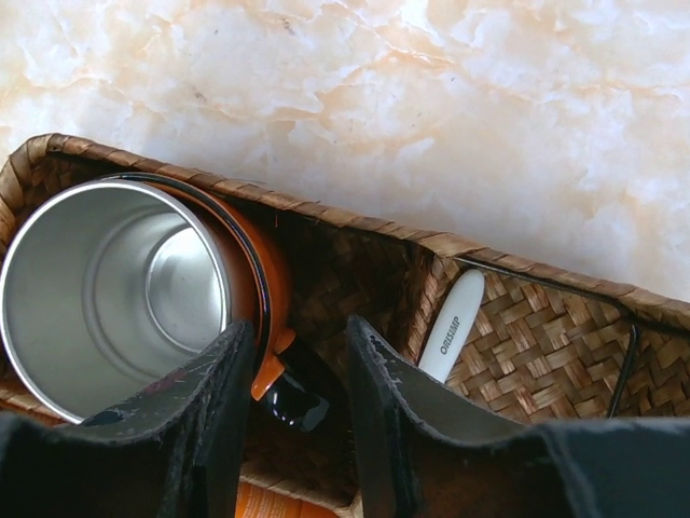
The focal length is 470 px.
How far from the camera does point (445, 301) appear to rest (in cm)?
22.3

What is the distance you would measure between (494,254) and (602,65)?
0.454ft

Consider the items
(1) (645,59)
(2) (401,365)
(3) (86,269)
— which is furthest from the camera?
(1) (645,59)

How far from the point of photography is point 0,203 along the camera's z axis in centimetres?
15.3

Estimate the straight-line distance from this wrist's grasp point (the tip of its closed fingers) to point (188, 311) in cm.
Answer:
7.1

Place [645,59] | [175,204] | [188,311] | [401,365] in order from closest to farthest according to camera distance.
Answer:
[401,365]
[175,204]
[188,311]
[645,59]

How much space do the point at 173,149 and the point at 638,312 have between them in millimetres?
231

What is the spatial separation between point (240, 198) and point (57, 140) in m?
0.067

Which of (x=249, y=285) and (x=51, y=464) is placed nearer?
(x=51, y=464)

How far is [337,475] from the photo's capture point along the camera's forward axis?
0.166 metres

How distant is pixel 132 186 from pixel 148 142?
4.01 inches

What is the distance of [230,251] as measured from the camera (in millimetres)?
148

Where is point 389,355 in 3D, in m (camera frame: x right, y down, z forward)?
(0.010, 0.023, 0.110)

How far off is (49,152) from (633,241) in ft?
0.826

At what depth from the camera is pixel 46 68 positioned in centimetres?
23.3

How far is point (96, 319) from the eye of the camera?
16.7 centimetres

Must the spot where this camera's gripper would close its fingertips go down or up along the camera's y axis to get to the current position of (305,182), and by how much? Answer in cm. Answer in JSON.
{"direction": "up", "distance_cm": 5.9}

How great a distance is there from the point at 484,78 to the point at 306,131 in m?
0.089

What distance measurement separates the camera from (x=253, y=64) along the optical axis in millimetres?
231

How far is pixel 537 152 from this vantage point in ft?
0.751

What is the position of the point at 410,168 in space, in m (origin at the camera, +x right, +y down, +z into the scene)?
(0.031, -0.044, 0.230)

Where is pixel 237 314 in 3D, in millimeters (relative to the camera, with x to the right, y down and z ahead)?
(-34, 18, 146)

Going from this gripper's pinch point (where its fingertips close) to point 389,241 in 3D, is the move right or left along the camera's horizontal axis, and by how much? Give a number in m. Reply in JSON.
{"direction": "right", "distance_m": 0.036}

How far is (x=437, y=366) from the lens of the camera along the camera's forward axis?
219mm

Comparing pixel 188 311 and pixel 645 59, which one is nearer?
pixel 188 311

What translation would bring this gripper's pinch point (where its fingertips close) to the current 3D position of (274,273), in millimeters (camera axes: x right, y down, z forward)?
(-12, -16, 25)

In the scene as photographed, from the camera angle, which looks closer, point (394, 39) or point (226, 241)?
point (226, 241)
